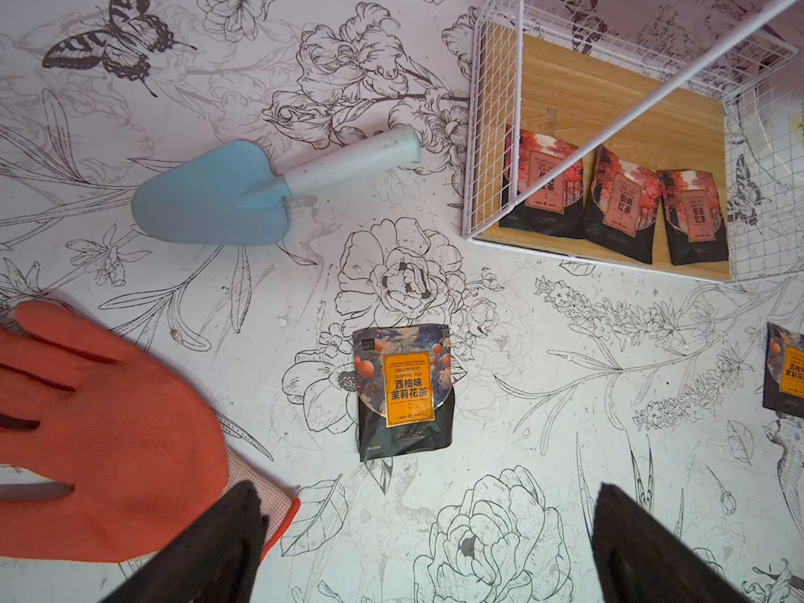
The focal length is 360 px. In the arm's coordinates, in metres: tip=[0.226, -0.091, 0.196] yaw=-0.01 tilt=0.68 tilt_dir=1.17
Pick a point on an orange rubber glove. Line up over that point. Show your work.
Orange rubber glove: at (82, 429)
Where the gripper would land: (357, 409)
Error right in the image ≈ -0.162 m
Error up in the image ≈ -0.004 m
Image right, in the arm's axes = (cos(yaw), sin(yaw)) = (cos(-0.01), sin(-0.01)) = (1.000, -0.010)
Image up, in the arm's axes = (-sin(yaw), cos(yaw)) = (0.010, 1.000)
Move = error right * image right + error up * image up = -0.162 * (1.000, -0.010) + (-0.004) * (0.010, 1.000) = (-0.162, -0.002) m
Goal = tip + move = (0.226, -0.091) + (-0.162, -0.002) = (0.064, -0.093) m
Distance to move = sqrt((-0.162)^2 + (-0.002)^2) = 0.162 m
Lined up to begin with (within 0.02 m)? 0.162 >= 0.02, so no
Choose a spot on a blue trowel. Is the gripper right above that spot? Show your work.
Blue trowel: at (221, 194)
Where the gripper would land: (357, 409)
Error right in the image ≈ -0.099 m
Error up in the image ≈ 0.143 m
Image right, in the arm's axes = (cos(yaw), sin(yaw)) = (cos(-0.01), sin(-0.01)) = (1.000, -0.010)
Image up, in the arm's axes = (-sin(yaw), cos(yaw)) = (0.010, 1.000)
Move = error right * image right + error up * image up = -0.099 * (1.000, -0.010) + 0.143 * (0.010, 1.000) = (-0.098, 0.144) m
Goal = tip + move = (0.226, -0.091) + (-0.098, 0.144) = (0.128, 0.053) m
Distance to move = sqrt((-0.098)^2 + 0.144^2) = 0.174 m
Lined up (within 0.02 m)? 0.174 >= 0.02, so no
